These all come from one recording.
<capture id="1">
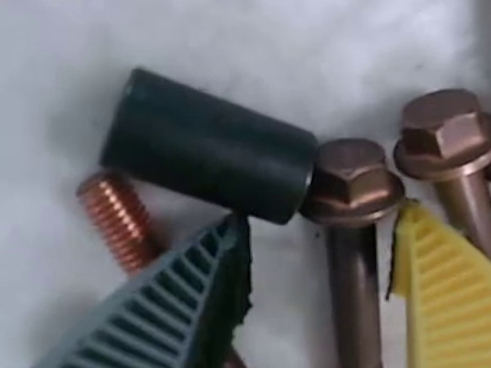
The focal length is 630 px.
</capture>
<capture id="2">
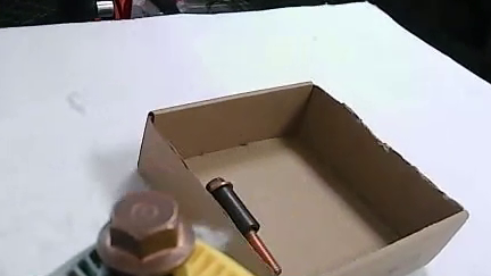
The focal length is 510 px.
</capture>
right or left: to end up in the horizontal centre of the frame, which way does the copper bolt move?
right
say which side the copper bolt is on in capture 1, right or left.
right
